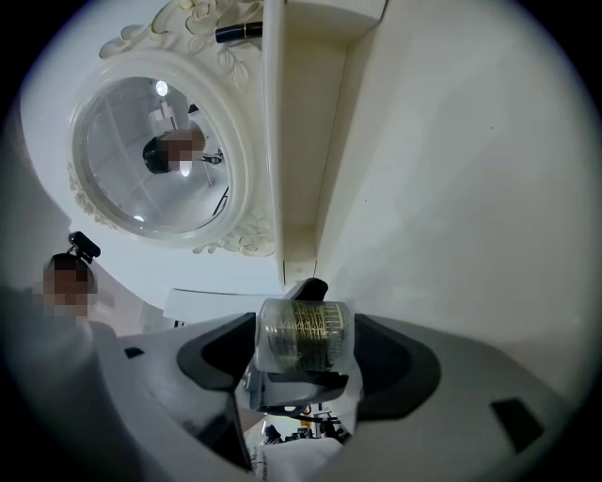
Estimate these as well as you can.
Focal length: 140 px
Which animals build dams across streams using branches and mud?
Beavers build dams from branches and mud.
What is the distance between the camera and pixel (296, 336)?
0.093 metres
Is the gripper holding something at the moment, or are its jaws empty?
The gripper is holding something between its jaws.
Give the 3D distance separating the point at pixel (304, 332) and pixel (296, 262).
0.238 metres
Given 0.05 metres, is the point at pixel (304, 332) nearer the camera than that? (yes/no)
no
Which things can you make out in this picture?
I can see a round mirror in an ornate pale frame, a small dark tube-like item, a clear cylinder with gold-coloured contents, a grey and black gripper, and a person with a blurred face.
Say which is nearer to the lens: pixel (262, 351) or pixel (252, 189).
pixel (262, 351)
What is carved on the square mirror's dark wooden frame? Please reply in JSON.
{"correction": "The mirror is round and its frame is cream-white, not square and dark wood", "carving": "flowers and leaves"}
